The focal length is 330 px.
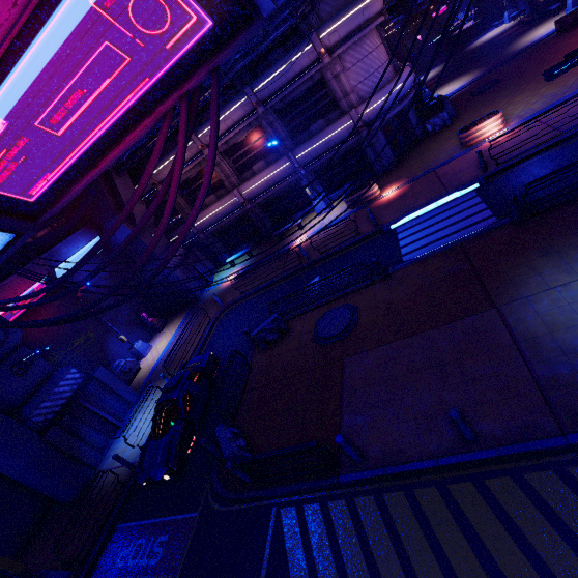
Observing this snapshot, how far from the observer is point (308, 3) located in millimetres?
15488

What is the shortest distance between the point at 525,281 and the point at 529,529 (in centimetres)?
623

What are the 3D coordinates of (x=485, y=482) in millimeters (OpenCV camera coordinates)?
(3991, 3899, 6634)

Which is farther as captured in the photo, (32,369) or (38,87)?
(32,369)

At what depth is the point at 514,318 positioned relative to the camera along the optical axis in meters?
8.62

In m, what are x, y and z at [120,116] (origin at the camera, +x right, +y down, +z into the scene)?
(-2.06, -2.14, 4.14)

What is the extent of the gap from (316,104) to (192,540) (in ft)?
75.2

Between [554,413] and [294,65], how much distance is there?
816 inches

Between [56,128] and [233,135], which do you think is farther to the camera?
[233,135]

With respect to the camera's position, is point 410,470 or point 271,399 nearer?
point 410,470

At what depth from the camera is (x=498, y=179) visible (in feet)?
46.3

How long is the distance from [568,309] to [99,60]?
33.9 ft

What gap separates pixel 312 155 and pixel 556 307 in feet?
58.0

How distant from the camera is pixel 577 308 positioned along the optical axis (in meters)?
7.79

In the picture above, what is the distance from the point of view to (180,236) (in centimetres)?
551

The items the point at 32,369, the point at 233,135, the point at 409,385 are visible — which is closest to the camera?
the point at 409,385

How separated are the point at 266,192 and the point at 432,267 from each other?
15.6 m

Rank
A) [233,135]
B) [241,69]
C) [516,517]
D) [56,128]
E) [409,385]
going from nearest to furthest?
[56,128], [516,517], [409,385], [241,69], [233,135]

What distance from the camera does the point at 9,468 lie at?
1388 centimetres

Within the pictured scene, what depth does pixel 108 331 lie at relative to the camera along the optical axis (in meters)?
23.3

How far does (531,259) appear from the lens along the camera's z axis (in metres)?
9.66

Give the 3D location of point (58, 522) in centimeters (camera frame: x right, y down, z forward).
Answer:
(-966, 982, 1471)

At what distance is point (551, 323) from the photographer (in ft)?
25.9
